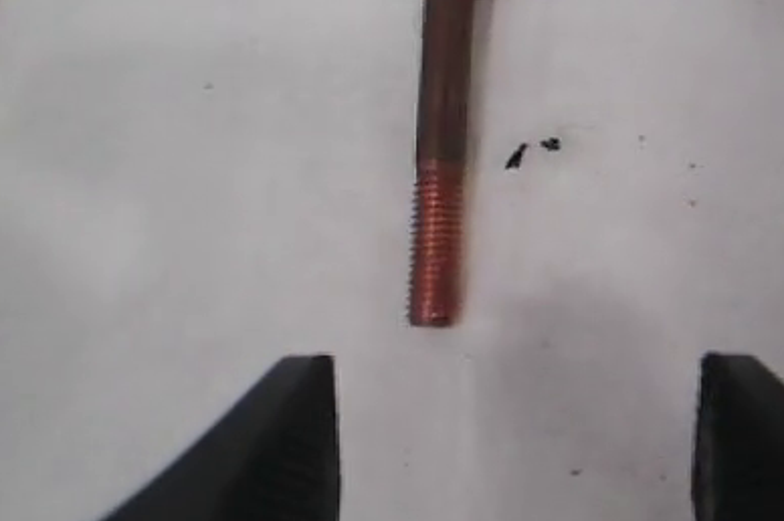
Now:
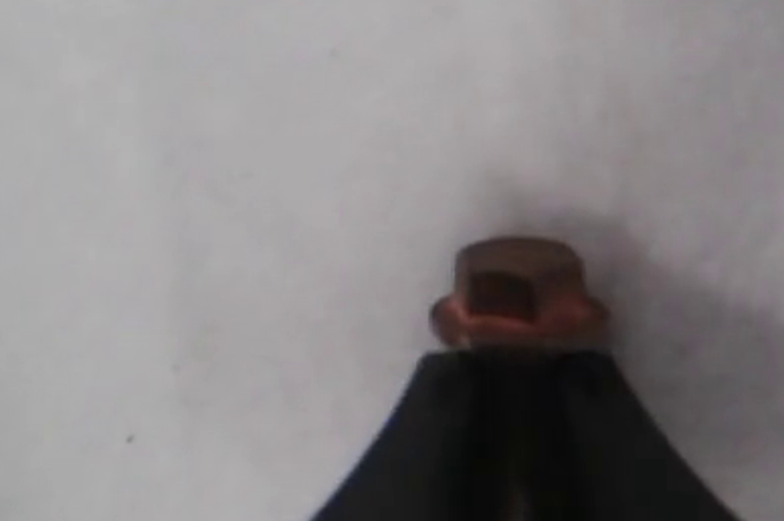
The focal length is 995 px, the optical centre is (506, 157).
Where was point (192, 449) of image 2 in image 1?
[241, 88]
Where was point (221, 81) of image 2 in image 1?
out of view
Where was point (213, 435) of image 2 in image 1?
[257, 79]
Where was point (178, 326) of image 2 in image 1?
[253, 8]
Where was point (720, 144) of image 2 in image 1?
out of view
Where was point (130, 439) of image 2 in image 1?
[199, 80]
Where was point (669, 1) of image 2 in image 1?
out of view
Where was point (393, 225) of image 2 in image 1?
out of view
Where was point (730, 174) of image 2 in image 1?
out of view
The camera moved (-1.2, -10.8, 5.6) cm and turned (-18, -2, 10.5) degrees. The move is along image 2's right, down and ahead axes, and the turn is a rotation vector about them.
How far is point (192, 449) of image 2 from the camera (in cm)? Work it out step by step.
Same point in image 1: (241, 88)
Lens distortion: small
Corrected for the turn = (241, 88) rotated by (18, 2, -10.5) degrees = (223, -189)
Disparity in y = -189 - 449 = -638 px
Pixels from centre = -189 - 157 = -346 px
Depth = (focal length × move down - pixels from centre × move ahead) / disparity = (995 × (-10.8) - (-346) × 5.6) / (-638) = (-10746 - (-1937.6)) / (-638) = -8808.4 / (-638) = 13.8 cm
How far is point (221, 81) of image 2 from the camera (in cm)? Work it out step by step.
Same point in image 1: out of view, so can't triangulate
Estimated depth ≈ 13.1 cm
